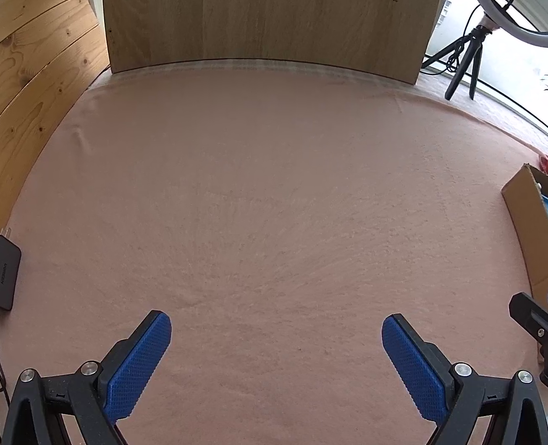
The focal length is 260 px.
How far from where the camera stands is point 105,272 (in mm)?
174

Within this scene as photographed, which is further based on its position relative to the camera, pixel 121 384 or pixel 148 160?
pixel 148 160

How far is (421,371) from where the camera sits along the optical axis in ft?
0.213

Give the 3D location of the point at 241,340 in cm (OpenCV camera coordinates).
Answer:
(-2.2, 8.0, 16.1)

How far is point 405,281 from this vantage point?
192 millimetres

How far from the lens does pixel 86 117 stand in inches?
10.74

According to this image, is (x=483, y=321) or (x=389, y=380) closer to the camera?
(x=389, y=380)

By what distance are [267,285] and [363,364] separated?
0.301ft

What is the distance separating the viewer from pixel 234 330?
0.538ft

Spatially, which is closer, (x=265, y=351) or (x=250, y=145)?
(x=265, y=351)

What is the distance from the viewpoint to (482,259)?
20.9 cm

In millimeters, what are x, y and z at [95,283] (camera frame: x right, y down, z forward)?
(-144, 47, 168)

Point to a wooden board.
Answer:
(267, 9)

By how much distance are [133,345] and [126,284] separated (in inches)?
4.58

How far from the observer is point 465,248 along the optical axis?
213 millimetres

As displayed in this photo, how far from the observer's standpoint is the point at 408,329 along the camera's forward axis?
0.085 meters

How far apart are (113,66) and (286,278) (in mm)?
457

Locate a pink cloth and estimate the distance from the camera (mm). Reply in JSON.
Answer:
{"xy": [267, 202], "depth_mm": 218}

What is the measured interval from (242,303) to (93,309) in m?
0.121
